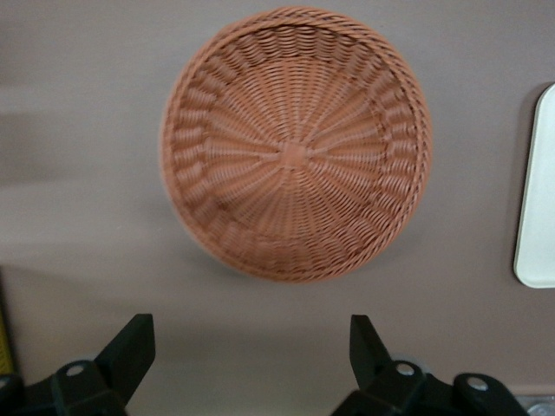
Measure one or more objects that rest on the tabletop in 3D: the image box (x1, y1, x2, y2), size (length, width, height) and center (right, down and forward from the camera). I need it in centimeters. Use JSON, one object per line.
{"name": "round wicker basket", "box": [160, 7, 432, 283], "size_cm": [28.1, 27.7, 6.1], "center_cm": [1.9, -6.0, 38.7]}

